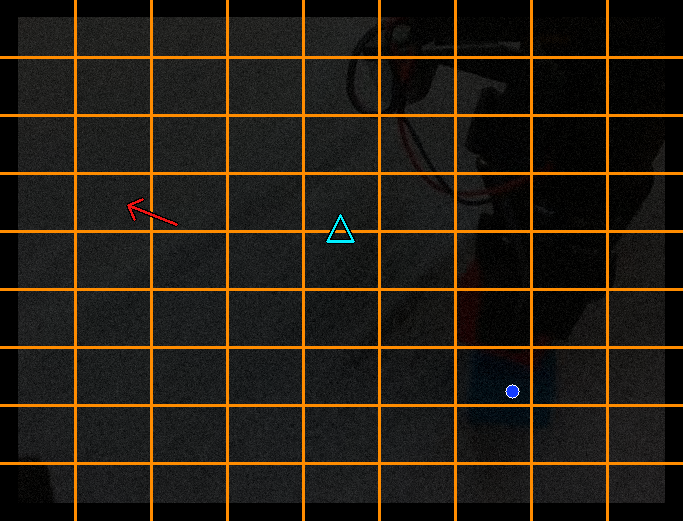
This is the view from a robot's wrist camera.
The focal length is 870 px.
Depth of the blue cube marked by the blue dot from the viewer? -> 415 mm.
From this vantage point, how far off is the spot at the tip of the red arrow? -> Somewhere near 561 mm.
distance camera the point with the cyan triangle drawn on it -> Approximately 533 mm.
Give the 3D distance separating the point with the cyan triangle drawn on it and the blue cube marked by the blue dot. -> ~165 mm
